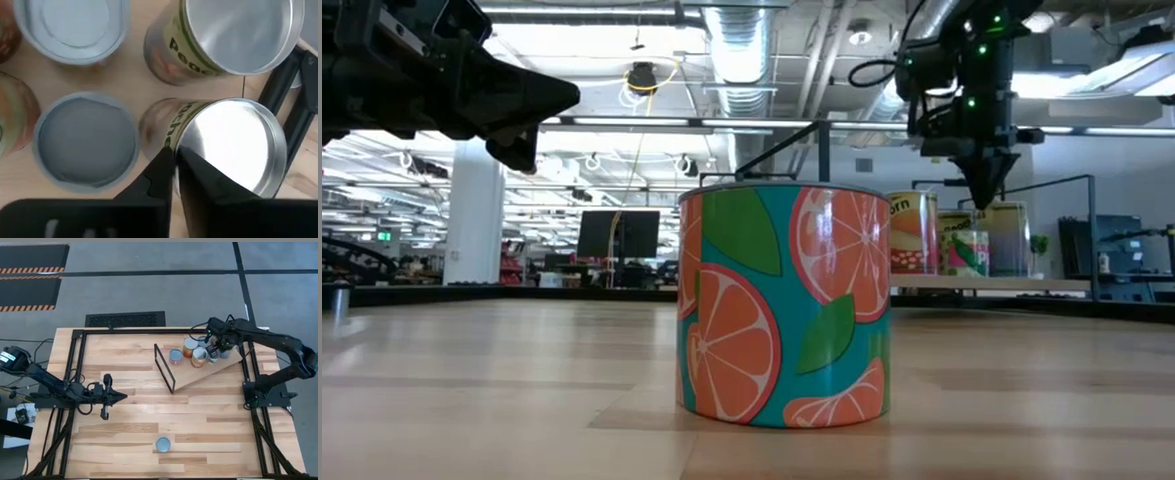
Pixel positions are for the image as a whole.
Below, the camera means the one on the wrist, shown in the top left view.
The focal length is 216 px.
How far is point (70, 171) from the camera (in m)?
0.141
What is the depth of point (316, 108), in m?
0.272
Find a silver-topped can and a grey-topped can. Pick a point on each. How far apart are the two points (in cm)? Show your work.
Silver-topped can: pixel (231, 155), depth: about 12.3 cm
Grey-topped can: pixel (84, 143), depth: about 14.2 cm
Difference in the image plane: about 9.0 cm
Depth difference = 14.2 - 12.3 = 1.9 cm
Total distance = sqrt(difference in the image plane^2 + depth difference^2) = sqrt(9.0^2 + 1.9^2) = 9.2 cm
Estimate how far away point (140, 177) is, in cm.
7.1
